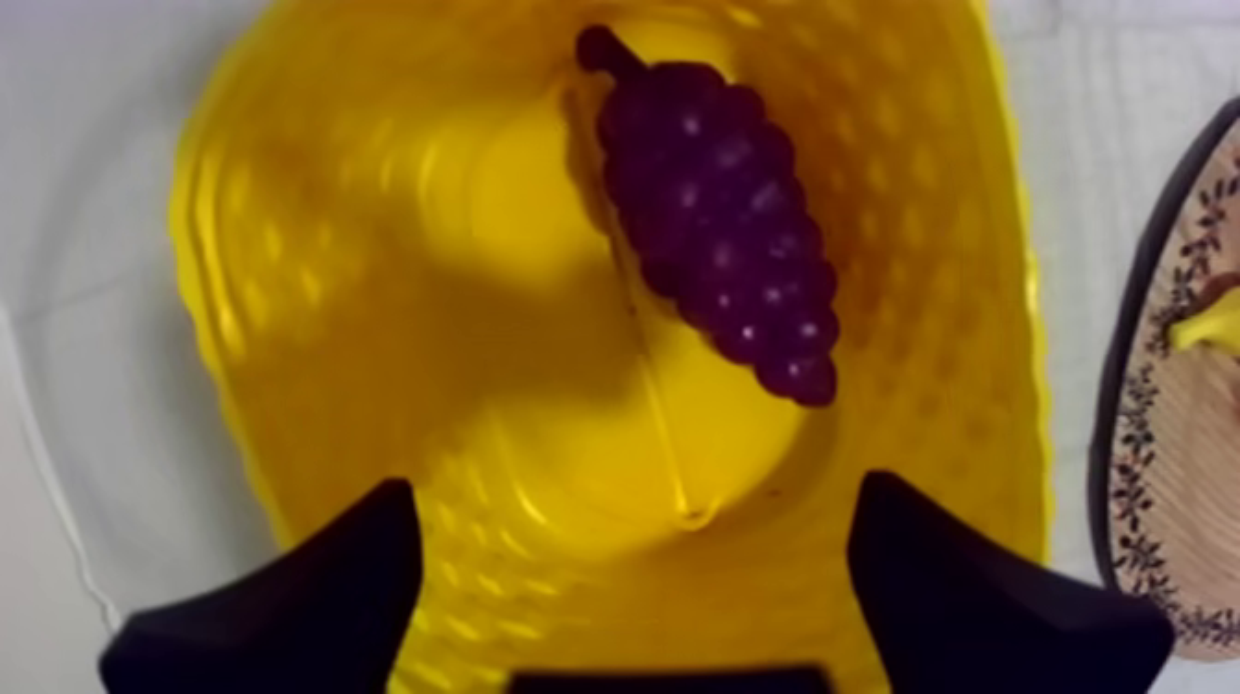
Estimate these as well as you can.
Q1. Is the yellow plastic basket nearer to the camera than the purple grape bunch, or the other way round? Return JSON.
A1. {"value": "purple grape bunch"}

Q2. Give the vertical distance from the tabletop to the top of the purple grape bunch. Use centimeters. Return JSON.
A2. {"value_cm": 6.1}

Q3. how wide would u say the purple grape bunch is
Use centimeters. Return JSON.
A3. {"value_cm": 5.2}

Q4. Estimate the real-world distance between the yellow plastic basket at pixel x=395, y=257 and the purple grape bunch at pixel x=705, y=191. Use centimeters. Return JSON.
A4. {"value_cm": 11.4}

